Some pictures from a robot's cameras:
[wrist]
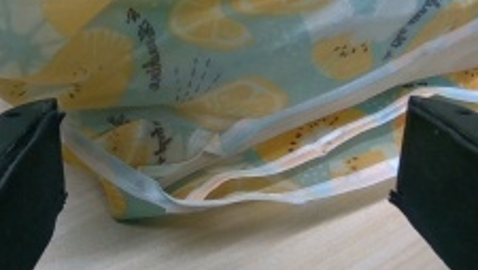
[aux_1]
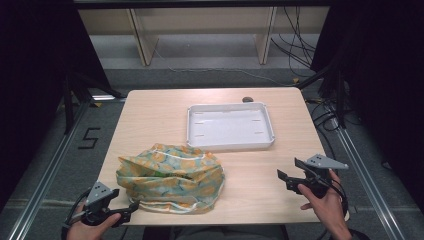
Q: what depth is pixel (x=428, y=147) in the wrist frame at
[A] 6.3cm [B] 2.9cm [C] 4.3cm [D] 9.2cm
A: [D]
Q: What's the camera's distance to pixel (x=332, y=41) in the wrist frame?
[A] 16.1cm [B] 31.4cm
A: [A]
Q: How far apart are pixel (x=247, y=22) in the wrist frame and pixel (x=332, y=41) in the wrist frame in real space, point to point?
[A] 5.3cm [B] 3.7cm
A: [B]
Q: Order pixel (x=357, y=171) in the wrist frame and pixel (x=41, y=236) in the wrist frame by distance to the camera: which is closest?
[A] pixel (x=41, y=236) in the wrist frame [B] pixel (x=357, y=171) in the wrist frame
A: [A]
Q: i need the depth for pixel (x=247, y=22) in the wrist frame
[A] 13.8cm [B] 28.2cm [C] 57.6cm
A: [A]
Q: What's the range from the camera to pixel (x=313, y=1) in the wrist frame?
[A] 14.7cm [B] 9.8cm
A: [A]
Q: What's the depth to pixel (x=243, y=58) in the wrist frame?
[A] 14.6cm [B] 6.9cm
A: [A]
